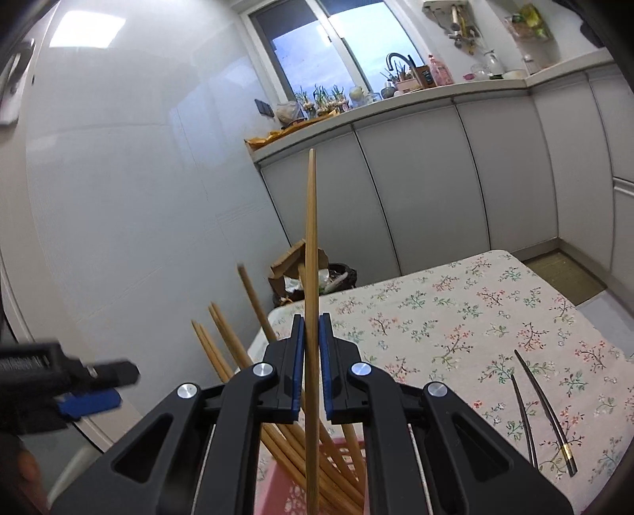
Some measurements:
Input: Judging from the image, how far is point x=356, y=244 from point x=169, y=220?
A) 195 centimetres
B) 67 centimetres
C) 39 centimetres
D) 114 centimetres
Output: B
Input: how far away is point x=276, y=344 from the camera in this shot
A) 5 centimetres
B) 10 centimetres
Output: B
Input: How far from the camera would you say point x=347, y=165 is?
A) 83 centimetres
B) 56 centimetres
Output: A
Input: camera to point x=405, y=267 distance pls
A) 56 centimetres
B) 92 centimetres
C) 35 centimetres
Output: B
Input: What's the depth to point x=356, y=244?
A) 93 centimetres
B) 23 centimetres
C) 46 centimetres
Output: A
Input: Kindly provide the distance between point x=405, y=267 and point x=390, y=195.
A) 48 centimetres
B) 29 centimetres
Output: B
Input: dist point x=276, y=344 to point x=399, y=353?
A) 62 centimetres
B) 28 centimetres
Output: B
